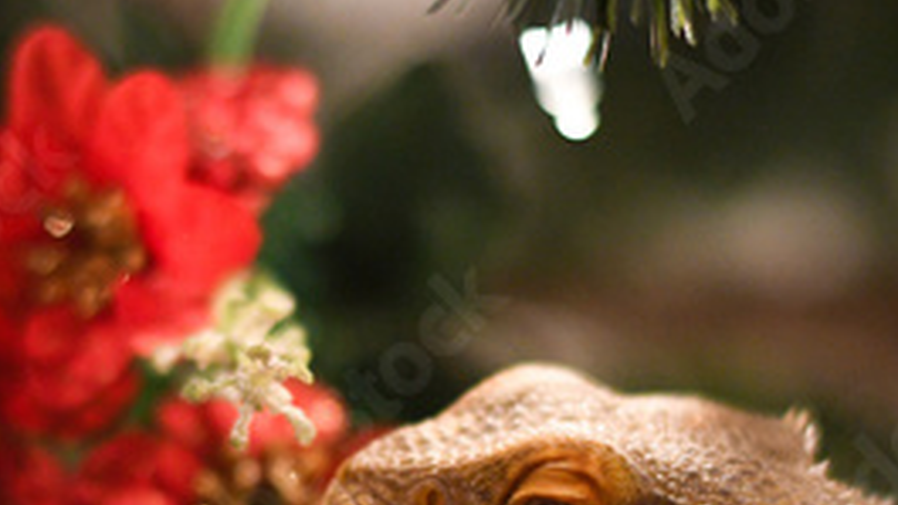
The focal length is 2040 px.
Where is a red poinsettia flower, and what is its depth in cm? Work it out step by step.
Pixel: (83, 228)
Endpoints: (62, 32), (99, 425)
Span in the image = √((99 - 62)² + (425 - 32)²) = 395 px
Real span ≈ 4.4 cm
Distance from the camera = focal length × real span / span in the image = 2040 × 4.4 / 395 = 22.7 cm
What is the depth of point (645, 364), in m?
0.260
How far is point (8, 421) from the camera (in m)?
0.229
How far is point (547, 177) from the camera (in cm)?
24.5
